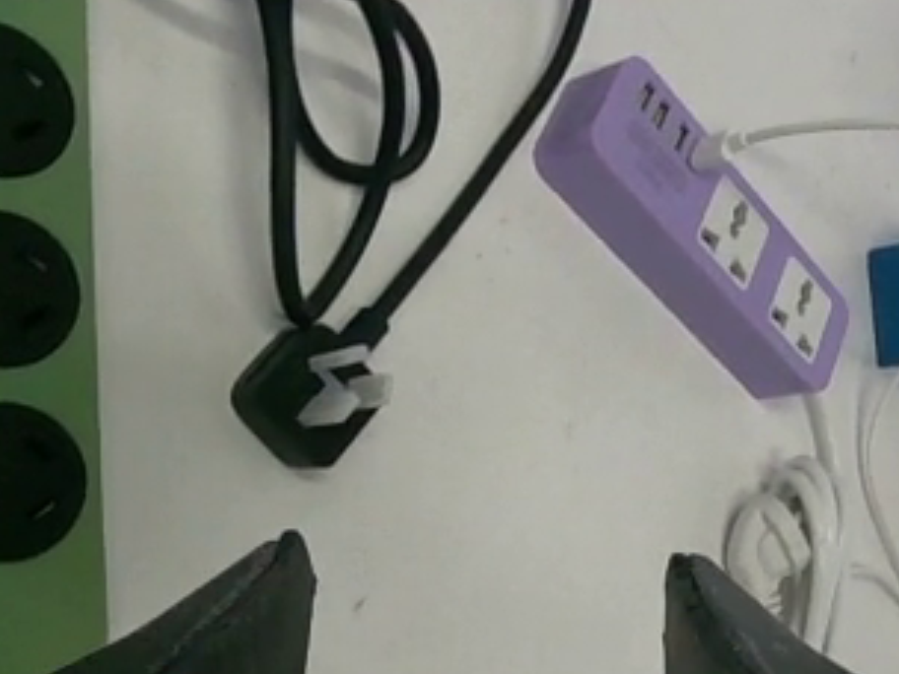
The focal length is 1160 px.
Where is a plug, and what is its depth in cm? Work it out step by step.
Location: (309, 397)
Edges: (278, 340), (366, 428)
Apparent size = sqrt((366 - 278)^2 + (428 - 340)^2) = 124 px
Real size ≈ 3.6 cm
Depth = focal length * real size / apparent size = 1160 * 3.6 / 124 = 33.7 cm
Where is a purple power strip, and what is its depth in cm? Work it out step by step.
Location: (696, 235)
Edges: (648, 281), (750, 187)
Apparent size = sqrt((750 - 648)^2 + (281 - 187)^2) = 139 px
Real size ≈ 5.6 cm
Depth = focal length * real size / apparent size = 1160 * 5.6 / 139 = 46.7 cm
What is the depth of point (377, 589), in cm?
36.5
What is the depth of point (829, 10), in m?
0.56
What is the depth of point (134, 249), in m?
0.32
